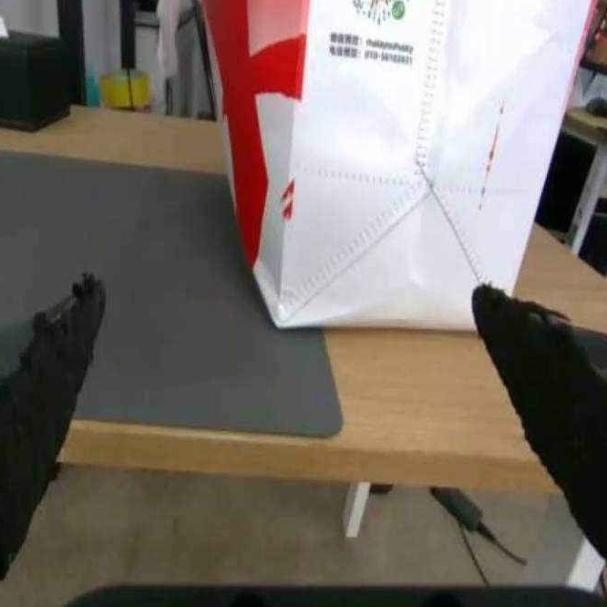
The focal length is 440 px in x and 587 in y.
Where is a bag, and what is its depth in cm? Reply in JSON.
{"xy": [397, 150], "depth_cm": 28.9}
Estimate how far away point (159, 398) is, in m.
0.26
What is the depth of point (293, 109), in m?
0.28
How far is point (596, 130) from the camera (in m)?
1.26
